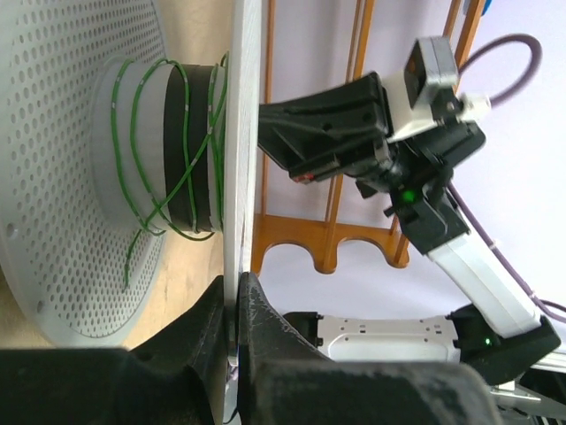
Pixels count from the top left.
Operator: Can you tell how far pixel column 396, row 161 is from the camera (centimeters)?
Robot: 38.8 cm
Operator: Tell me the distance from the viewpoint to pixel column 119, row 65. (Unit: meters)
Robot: 0.174 m
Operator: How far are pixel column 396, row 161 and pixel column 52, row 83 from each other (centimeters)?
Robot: 32.3 cm
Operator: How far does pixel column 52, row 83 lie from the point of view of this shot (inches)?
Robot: 5.2 in
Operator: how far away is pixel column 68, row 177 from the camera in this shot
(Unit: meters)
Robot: 0.147 m
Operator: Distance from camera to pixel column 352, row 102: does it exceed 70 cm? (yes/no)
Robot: No
